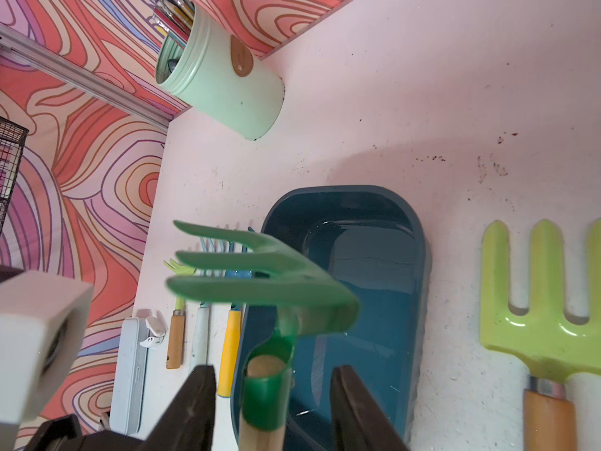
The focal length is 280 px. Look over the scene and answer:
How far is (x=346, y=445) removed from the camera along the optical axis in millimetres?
74

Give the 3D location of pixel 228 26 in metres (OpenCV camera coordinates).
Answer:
(-0.125, -0.320, 0.466)

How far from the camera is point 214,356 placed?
401 mm

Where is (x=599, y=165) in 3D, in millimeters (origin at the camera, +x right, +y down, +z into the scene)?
(201, -38, 202)

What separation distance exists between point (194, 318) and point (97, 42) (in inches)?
23.12

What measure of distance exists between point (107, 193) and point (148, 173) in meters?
0.120

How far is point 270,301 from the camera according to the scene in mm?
87

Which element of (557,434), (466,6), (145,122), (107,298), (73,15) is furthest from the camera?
(145,122)

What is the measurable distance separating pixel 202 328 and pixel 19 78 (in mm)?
663

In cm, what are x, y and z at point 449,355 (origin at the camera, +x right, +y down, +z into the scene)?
(11.7, 9.7, 22.9)

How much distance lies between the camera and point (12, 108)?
54.5 centimetres

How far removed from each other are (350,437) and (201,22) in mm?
415

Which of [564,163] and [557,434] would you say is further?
[564,163]

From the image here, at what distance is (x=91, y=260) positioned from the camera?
639mm

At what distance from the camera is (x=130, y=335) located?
1.766 feet

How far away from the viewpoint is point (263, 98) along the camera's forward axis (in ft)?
1.336

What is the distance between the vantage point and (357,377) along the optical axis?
85mm

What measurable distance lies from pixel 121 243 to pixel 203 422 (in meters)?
0.766

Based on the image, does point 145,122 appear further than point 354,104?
Yes

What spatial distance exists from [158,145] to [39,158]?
0.903 ft

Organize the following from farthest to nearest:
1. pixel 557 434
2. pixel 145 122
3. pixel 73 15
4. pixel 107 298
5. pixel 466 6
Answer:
pixel 145 122, pixel 107 298, pixel 73 15, pixel 466 6, pixel 557 434

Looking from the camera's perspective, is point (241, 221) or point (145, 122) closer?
point (241, 221)

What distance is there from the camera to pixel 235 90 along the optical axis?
1.253 feet
